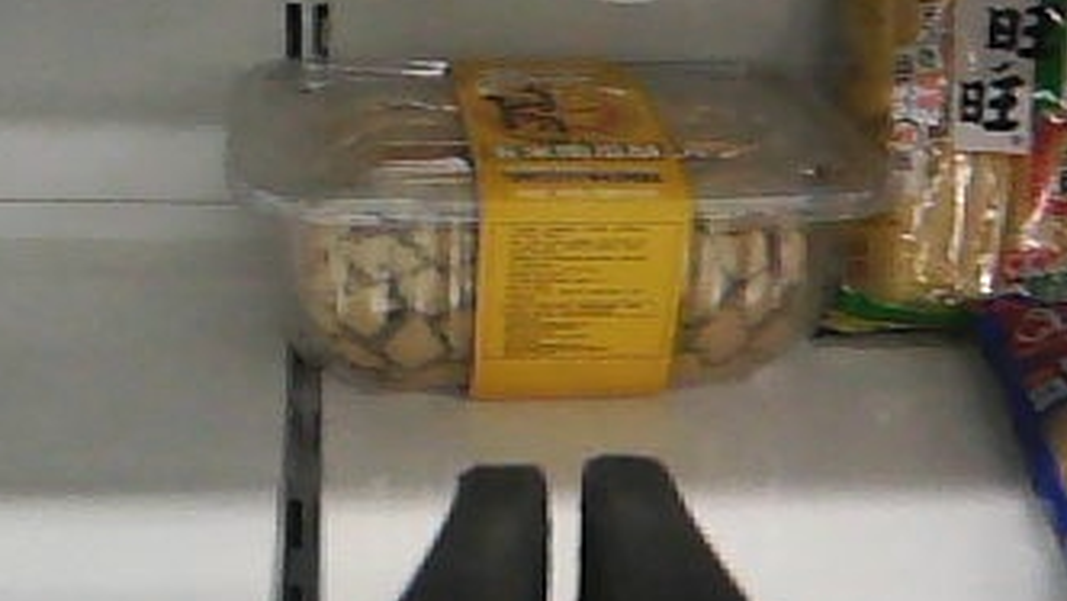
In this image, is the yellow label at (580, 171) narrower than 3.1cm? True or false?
false
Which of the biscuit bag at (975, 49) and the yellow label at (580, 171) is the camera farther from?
the biscuit bag
